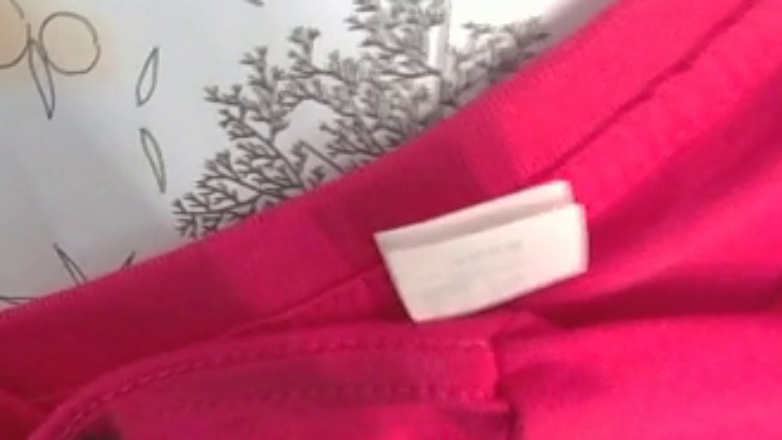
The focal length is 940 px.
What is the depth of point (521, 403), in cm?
14.8
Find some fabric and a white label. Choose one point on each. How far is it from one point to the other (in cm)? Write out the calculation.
Fabric: at (773, 412), depth ≈ 15.1 cm
White label: at (478, 258), depth ≈ 13.6 cm
Difference across the image ≈ 5.7 cm
Depth difference = 15.1 - 13.6 = 1.5 cm
Distance = √(difference across the image² + depth difference²) = √(5.7² + 1.5²) = 5.9 cm
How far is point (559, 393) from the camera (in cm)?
14.7
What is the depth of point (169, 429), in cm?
14.9
